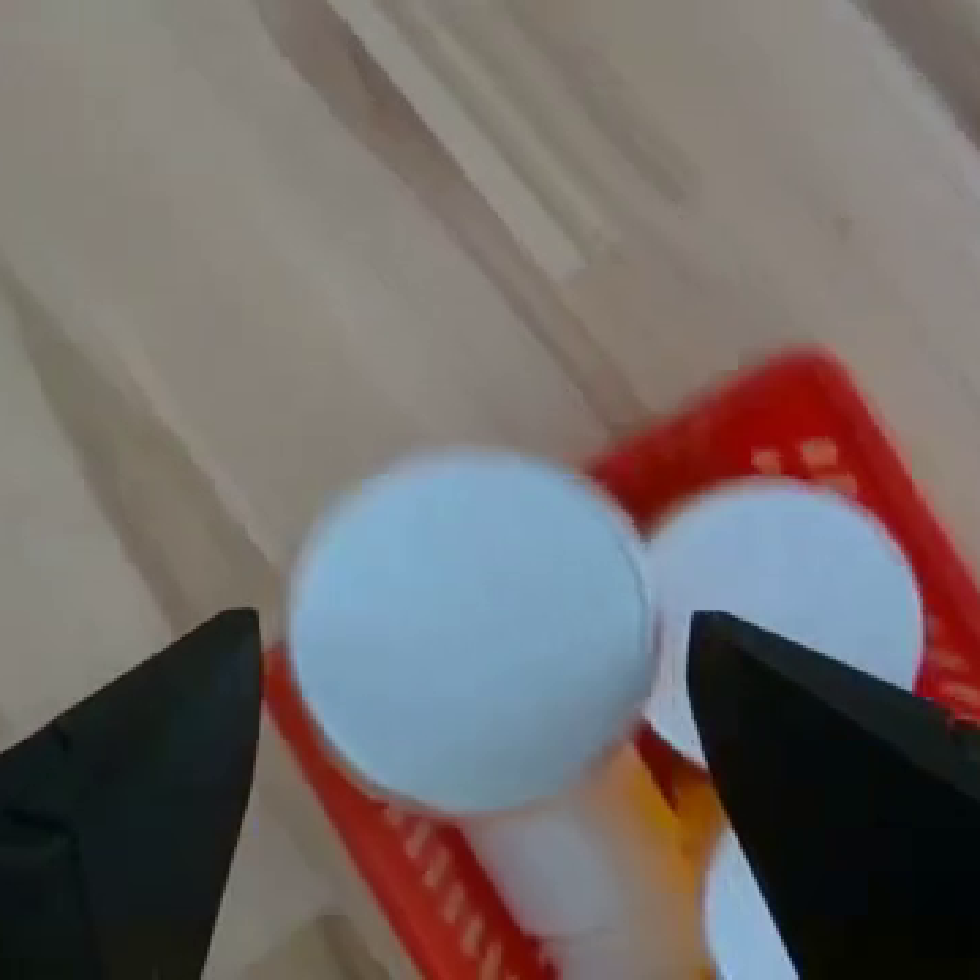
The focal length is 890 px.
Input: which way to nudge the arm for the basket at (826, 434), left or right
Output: From what I can see, right.
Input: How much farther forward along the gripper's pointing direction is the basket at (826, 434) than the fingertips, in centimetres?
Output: That'd be 4.0 centimetres.
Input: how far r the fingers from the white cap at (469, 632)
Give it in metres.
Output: About 0.003 metres from the white cap at (469, 632).
